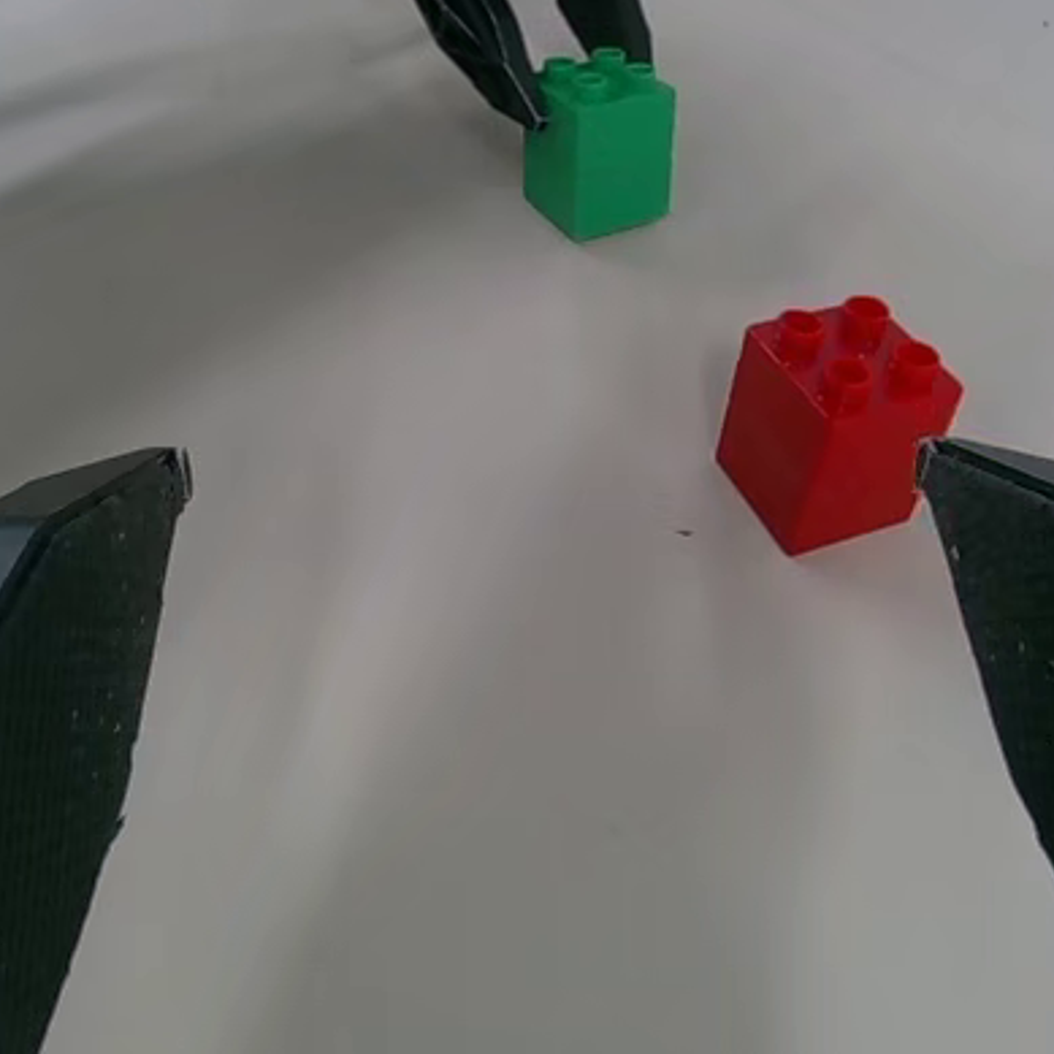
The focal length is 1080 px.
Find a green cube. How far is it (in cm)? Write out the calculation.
Position in the image: (600, 158)
Opposite edges: (598, 52), (598, 237)
Span in the image = 237 - 52 = 185 px
Physical span ≈ 5.1 cm
Depth = focal length · physical span / span in the image = 1080 · 5.1 / 185 = 29.8 cm
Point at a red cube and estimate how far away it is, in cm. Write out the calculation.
Position in the image: (835, 391)
Opposite edges: (720, 455), (958, 382)
Span in the image = √((958 - 720)² + (455 - 382)²) = 249 px
Physical span ≈ 5.2 cm
Depth = focal length · physical span / span in the image = 1080 · 5.2 / 249 = 22.6 cm
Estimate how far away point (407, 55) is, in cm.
40.0
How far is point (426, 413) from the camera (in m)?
0.25
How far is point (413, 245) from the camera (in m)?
0.31
